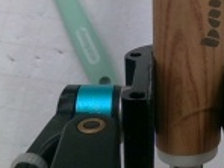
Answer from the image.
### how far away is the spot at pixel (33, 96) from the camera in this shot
roughly 20.5 cm

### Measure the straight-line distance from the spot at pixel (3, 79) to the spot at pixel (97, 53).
roughly 5.9 cm

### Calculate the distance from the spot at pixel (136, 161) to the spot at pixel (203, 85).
roughly 2.7 cm

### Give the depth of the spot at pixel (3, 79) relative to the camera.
roughly 20.9 cm

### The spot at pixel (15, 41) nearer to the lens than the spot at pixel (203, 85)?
no

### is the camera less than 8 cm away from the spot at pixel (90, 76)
no

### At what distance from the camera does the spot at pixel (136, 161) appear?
roughly 8.0 cm

